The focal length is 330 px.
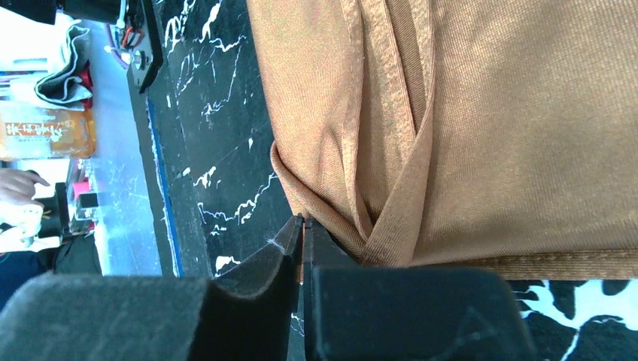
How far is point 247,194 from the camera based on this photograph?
0.205m

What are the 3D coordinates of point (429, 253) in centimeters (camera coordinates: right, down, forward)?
(3.7, 2.4, 11.0)

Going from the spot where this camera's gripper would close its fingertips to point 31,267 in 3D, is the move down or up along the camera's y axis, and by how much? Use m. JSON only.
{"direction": "down", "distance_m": 0.207}

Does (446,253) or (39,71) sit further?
(39,71)

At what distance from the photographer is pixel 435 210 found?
108mm

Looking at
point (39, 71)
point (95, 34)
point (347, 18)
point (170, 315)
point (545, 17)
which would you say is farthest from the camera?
point (39, 71)

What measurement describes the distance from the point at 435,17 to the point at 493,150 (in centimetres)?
4.5

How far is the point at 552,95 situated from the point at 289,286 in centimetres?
9.4

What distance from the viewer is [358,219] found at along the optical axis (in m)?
0.124

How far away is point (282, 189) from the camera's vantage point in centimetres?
17.7

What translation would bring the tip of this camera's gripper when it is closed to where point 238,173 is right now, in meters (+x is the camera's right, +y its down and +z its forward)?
(-0.045, -0.024, 0.062)

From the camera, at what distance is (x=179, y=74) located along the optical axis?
272 millimetres

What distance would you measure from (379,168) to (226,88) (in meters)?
0.136

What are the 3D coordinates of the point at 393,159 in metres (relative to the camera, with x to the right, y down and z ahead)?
(0.026, -0.009, 0.117)

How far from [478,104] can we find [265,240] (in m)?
0.138

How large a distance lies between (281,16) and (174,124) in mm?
186

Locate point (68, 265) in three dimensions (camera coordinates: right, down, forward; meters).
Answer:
(-0.643, 0.209, 0.827)

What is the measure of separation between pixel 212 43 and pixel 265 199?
0.119m

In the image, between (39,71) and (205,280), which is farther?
(39,71)

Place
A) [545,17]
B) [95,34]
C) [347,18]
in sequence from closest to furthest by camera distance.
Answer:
[545,17] → [347,18] → [95,34]

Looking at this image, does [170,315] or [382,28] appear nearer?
[170,315]

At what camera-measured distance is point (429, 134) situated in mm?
106

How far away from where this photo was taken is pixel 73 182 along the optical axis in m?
0.764

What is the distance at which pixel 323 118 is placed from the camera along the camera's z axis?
14.0 centimetres

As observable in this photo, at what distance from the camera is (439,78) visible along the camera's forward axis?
4.03 inches

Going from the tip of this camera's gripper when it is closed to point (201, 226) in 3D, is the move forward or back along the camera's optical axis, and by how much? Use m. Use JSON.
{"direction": "forward", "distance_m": 0.115}

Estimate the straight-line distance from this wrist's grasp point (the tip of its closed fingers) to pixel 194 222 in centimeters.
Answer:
16.1
